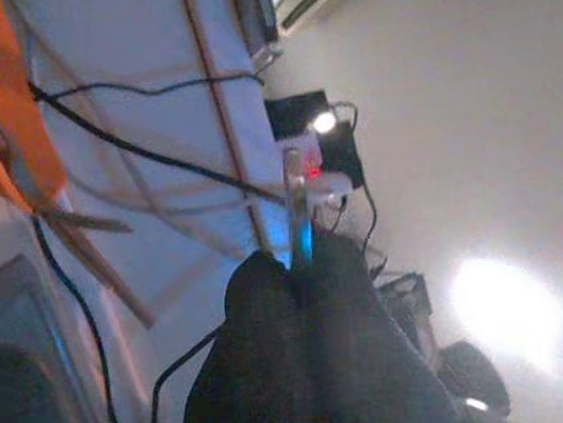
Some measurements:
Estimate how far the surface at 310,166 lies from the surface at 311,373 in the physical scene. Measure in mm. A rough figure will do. 458 millimeters.
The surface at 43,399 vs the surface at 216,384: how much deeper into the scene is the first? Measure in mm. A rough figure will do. 282 millimeters.
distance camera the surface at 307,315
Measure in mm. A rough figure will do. 76 millimeters.
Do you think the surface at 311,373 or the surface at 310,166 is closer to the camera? The surface at 311,373.
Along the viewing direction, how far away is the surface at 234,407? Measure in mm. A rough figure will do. 60 millimeters.
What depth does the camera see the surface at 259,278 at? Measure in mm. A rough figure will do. 83 millimeters.
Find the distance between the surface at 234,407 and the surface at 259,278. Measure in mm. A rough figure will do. 26 millimeters.
